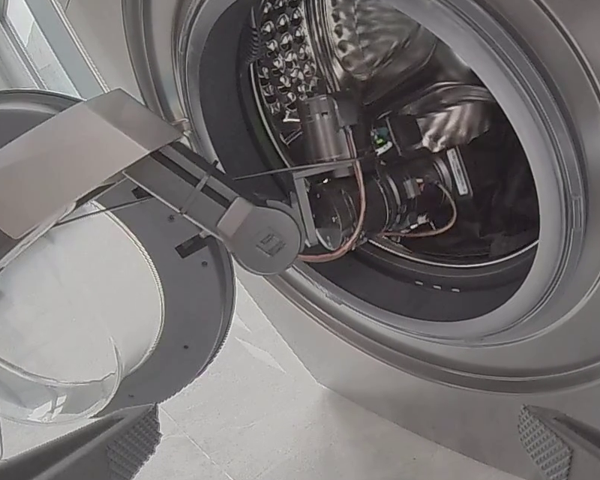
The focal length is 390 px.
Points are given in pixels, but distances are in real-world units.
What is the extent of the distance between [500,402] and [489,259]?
0.133 meters

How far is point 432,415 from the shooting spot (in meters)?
0.450

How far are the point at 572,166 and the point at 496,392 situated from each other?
0.239m

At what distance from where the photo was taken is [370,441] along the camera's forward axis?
58.7 cm

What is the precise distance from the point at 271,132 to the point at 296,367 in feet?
1.760

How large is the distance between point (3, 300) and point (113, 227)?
0.174 meters

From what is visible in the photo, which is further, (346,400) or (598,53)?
(346,400)

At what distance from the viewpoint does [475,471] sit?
46.8 cm

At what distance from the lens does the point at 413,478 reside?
1.656 feet

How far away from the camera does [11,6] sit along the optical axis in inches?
95.37

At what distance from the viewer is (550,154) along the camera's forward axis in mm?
147

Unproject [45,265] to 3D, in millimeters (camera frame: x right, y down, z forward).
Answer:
(-264, 30, 366)

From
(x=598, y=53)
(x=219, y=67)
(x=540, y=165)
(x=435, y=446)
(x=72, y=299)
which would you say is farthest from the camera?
(x=435, y=446)

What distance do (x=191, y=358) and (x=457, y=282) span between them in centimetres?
34.2

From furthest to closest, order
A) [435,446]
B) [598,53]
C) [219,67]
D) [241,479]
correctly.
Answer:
1. [241,479]
2. [435,446]
3. [219,67]
4. [598,53]

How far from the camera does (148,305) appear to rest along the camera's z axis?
0.435 meters

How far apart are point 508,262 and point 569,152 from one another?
0.573ft

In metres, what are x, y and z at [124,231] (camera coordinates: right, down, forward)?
(-0.187, -0.008, 0.397)

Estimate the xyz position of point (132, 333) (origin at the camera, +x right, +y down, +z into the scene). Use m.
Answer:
(-0.193, 0.108, 0.428)

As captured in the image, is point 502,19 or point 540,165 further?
point 540,165

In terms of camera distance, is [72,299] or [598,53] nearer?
[598,53]

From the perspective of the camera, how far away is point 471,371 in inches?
12.75

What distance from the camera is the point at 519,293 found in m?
0.219
